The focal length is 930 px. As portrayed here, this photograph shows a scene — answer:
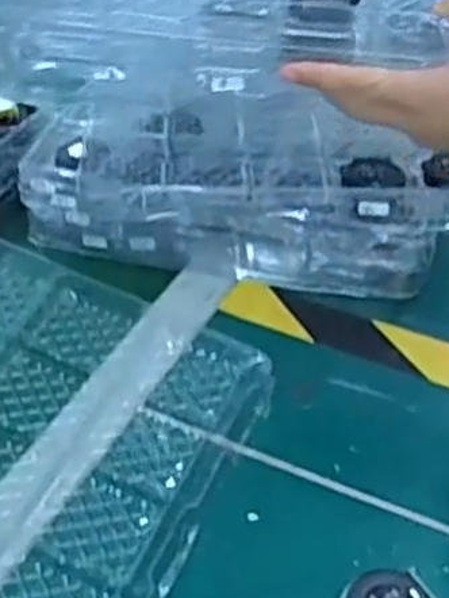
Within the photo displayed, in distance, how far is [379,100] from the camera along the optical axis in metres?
0.546

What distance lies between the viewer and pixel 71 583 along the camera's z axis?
470mm

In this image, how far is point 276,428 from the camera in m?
0.560

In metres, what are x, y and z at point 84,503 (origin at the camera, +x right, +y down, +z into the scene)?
(-0.076, 0.111, 0.506)

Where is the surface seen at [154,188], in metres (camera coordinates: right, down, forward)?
(-0.049, -0.077, 0.647)

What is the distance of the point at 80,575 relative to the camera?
0.473 metres

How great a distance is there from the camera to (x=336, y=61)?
1.867 ft

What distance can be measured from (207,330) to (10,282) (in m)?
0.134

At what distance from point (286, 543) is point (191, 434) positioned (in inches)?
3.39

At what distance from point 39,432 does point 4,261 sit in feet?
0.452

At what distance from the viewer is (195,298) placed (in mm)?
651

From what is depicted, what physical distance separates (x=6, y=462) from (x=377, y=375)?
0.237 m

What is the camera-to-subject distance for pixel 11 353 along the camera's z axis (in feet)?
1.867

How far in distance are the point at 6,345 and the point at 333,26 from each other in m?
0.282

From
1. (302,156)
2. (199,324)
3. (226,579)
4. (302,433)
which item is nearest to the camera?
(226,579)

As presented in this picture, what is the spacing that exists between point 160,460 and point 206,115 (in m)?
0.330

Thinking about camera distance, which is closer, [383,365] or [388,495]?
[388,495]

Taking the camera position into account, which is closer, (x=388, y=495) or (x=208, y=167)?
(x=388, y=495)

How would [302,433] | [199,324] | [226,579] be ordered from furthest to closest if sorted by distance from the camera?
[199,324]
[302,433]
[226,579]

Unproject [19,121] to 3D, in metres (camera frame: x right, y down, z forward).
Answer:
(-0.169, -0.147, 0.754)

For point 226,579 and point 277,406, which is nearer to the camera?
point 226,579

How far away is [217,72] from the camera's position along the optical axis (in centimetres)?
57.3

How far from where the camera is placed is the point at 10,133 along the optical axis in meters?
0.738
